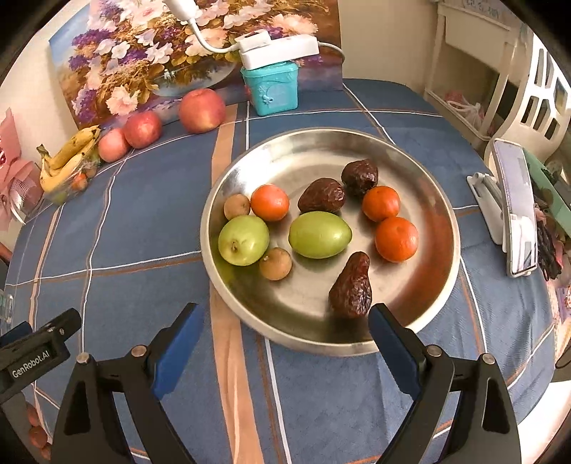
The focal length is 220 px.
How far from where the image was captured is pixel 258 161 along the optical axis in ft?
0.738

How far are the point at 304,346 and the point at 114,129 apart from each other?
47.7cm

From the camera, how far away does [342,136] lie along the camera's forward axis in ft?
0.744

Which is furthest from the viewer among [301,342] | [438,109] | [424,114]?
[438,109]

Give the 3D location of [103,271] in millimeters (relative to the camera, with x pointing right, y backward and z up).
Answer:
(-227, -204, -34)

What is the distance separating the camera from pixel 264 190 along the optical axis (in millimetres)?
193

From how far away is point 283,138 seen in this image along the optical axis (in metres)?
0.226

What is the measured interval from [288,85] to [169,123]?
0.253 m

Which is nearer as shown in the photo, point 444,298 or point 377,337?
point 377,337

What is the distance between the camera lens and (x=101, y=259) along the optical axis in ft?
0.696

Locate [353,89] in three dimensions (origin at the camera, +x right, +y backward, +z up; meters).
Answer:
(0.142, -0.351, 0.320)

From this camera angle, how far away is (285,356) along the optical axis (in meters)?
0.155

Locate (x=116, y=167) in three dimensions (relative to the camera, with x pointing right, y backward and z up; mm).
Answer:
(-314, -300, 145)

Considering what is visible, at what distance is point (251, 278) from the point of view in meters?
0.179

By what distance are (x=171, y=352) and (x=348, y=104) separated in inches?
16.21

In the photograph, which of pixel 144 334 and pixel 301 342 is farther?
pixel 144 334

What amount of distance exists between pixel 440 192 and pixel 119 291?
1.171 ft

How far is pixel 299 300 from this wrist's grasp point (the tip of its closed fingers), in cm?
4.7

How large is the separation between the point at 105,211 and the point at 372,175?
0.367 meters

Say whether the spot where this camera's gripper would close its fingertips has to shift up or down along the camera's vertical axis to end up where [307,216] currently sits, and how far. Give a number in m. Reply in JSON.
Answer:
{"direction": "up", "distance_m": 0.060}

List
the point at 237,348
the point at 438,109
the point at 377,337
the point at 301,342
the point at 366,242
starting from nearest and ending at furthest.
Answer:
the point at 377,337 → the point at 301,342 → the point at 237,348 → the point at 366,242 → the point at 438,109

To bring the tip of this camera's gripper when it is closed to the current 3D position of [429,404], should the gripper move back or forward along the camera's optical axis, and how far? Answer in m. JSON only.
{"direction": "back", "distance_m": 0.089}

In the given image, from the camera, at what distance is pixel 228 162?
0.249m

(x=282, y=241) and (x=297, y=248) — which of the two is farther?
(x=282, y=241)

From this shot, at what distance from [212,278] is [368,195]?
154 mm

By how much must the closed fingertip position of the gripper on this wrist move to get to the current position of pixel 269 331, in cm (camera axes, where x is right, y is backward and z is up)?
(-1.1, -0.5, -1.9)

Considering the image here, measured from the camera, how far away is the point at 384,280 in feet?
0.573
